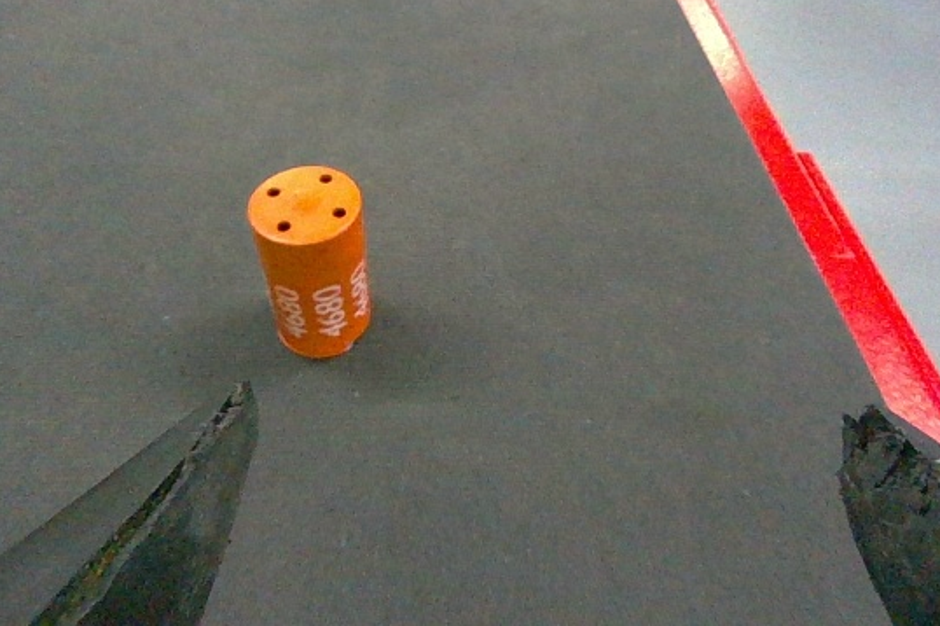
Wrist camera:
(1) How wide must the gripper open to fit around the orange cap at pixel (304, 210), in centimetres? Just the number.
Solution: 4.1
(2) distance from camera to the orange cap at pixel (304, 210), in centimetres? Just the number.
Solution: 27.8
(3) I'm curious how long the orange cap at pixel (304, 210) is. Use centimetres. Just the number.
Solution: 8.8
